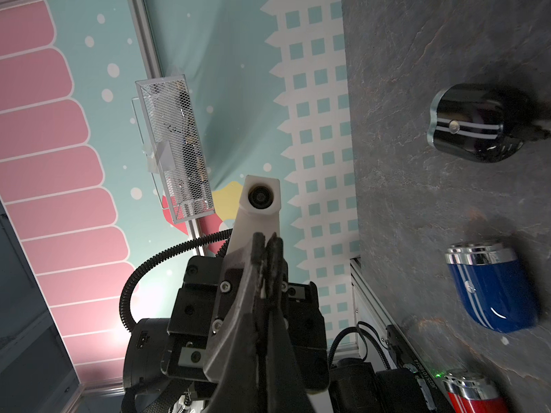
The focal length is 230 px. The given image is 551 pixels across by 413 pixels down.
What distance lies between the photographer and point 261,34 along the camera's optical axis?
1.713 ft

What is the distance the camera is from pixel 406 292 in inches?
16.17

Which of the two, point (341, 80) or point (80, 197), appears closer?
point (341, 80)

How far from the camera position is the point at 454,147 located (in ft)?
0.711

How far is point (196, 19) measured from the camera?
50.4 centimetres

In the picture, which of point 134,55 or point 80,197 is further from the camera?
point 80,197

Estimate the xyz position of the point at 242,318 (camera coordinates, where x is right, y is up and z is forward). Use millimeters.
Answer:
(-13, -40, 90)

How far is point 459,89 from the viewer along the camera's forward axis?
205 mm

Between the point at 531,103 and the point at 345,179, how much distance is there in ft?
1.474

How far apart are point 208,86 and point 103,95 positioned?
262 millimetres

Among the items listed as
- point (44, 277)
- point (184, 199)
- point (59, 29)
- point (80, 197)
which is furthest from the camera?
point (44, 277)

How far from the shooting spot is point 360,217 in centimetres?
56.0

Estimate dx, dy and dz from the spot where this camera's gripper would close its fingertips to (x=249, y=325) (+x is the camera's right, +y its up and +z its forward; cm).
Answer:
(-0.3, 0.7, -1.0)

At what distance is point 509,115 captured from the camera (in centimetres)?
17.5

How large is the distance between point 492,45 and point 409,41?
113 mm

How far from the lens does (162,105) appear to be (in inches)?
15.99

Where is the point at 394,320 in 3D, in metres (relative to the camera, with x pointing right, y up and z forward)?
(0.230, -0.207, 0.476)

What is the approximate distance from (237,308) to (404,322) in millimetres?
439

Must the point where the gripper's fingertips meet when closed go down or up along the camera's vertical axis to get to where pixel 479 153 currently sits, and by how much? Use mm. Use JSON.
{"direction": "up", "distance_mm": 89}

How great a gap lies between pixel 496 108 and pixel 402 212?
215 millimetres

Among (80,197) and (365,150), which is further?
(80,197)

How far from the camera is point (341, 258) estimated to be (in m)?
0.691

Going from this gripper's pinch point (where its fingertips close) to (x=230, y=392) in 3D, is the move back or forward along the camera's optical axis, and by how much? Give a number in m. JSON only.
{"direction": "back", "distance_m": 0.033}

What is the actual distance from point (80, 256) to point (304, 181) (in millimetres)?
688

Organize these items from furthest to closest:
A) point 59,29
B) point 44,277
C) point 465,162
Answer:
point 44,277 > point 59,29 > point 465,162

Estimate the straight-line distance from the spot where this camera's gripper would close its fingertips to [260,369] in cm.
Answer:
1.7

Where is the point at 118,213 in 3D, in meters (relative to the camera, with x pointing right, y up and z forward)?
(-0.442, -0.017, 0.616)
